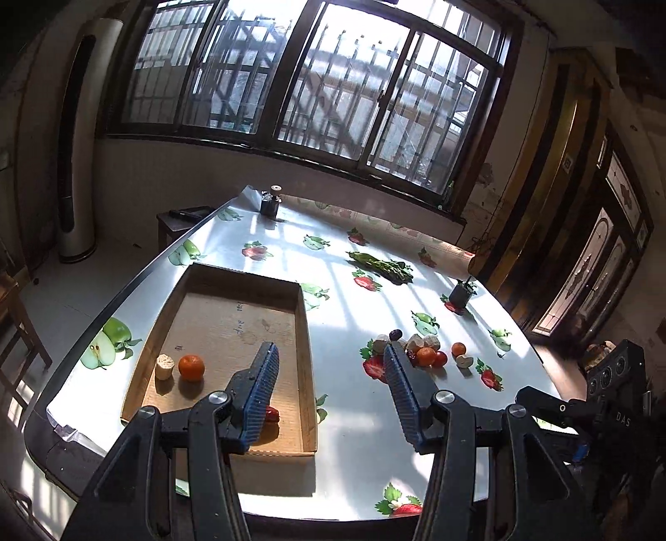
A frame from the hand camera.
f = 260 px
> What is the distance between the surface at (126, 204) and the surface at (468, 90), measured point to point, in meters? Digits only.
2.46
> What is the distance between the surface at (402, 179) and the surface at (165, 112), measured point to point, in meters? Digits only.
1.71
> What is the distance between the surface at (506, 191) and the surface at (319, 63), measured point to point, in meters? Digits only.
1.46
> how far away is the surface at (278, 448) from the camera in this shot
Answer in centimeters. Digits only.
23
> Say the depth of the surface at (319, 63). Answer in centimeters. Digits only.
111
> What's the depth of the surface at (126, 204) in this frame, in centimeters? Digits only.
133
